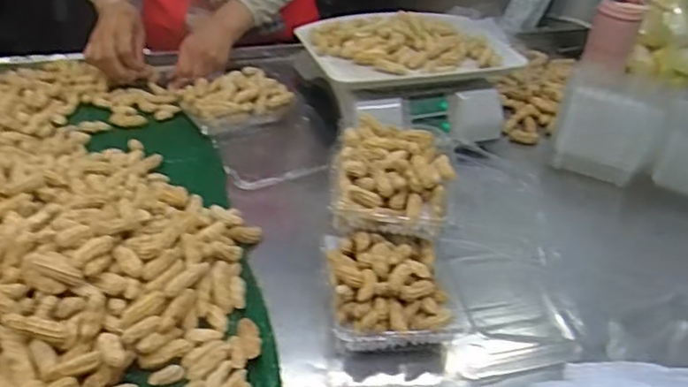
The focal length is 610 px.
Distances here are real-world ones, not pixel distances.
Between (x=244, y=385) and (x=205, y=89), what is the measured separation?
53.2cm

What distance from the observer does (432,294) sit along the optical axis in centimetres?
60.0

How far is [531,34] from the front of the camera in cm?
130.6

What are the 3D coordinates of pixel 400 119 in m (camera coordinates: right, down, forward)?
(0.079, -0.103, 0.856)

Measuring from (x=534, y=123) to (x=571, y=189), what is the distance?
0.538 ft

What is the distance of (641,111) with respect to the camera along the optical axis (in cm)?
81.5

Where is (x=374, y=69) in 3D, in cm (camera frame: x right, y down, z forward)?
(4.2, -17.3, 84.9)

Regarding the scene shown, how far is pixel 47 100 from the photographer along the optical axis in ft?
3.039

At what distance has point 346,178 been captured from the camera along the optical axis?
2.162ft

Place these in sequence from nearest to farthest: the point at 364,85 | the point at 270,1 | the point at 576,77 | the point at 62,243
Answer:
the point at 62,243, the point at 364,85, the point at 576,77, the point at 270,1

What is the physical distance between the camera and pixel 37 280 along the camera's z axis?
1.806 feet

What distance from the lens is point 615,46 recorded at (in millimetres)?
1052

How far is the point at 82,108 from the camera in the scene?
944 mm

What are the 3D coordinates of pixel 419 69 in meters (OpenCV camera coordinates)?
(0.106, -0.174, 0.858)

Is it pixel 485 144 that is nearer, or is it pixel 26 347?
pixel 26 347

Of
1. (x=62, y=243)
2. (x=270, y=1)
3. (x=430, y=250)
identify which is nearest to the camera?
(x=62, y=243)

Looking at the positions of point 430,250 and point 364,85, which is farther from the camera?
point 364,85

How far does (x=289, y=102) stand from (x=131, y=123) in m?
0.236

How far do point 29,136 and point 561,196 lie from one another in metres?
0.742

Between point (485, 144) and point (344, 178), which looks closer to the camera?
point (344, 178)

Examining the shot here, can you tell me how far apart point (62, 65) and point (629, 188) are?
2.890ft

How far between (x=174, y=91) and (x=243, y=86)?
0.129 metres

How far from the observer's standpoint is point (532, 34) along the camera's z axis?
130.5 centimetres
